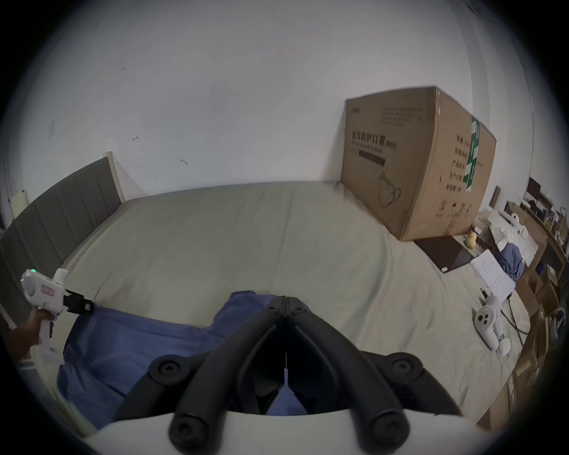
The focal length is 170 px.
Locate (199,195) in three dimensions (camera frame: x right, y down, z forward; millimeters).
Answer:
(-424, -160, 769)

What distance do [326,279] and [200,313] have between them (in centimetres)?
27.9

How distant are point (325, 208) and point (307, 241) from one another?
22.4 centimetres

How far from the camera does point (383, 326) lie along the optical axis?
0.252m

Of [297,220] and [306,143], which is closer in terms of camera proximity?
[297,220]

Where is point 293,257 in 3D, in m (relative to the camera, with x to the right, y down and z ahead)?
(0.023, 0.074, 0.421)

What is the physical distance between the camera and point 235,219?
1.896 feet

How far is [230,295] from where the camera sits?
0.325 m

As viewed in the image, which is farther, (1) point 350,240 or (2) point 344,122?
(2) point 344,122

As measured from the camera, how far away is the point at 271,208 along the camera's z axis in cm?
64.2

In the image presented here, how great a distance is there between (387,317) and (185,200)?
891 millimetres

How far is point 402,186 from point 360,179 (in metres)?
0.292

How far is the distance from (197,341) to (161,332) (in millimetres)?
85

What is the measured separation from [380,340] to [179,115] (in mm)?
1182

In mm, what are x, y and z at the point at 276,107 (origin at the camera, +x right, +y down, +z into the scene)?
(-41, -616, 723)

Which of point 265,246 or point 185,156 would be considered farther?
point 185,156

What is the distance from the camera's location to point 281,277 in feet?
1.209

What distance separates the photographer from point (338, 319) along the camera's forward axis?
0.276 metres

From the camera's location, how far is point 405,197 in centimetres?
44.1

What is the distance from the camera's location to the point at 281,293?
33.3 cm

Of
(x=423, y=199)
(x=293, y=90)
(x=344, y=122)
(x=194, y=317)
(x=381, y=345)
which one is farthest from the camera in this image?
(x=344, y=122)

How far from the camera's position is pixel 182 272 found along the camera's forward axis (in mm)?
370

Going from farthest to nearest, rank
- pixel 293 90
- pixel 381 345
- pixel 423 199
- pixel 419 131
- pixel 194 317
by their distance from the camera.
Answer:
pixel 293 90 > pixel 423 199 > pixel 419 131 > pixel 194 317 > pixel 381 345
